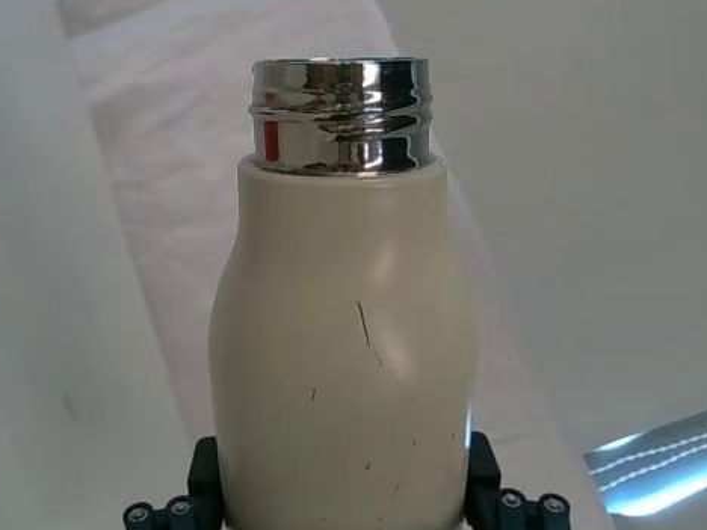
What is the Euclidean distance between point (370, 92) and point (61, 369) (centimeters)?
30.1 cm
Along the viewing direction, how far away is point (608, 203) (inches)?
28.7 in
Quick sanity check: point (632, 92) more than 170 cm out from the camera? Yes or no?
no
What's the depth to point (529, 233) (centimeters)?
74.3 cm
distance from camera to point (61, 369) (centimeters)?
34.3 cm
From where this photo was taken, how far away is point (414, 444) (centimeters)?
13.9 cm
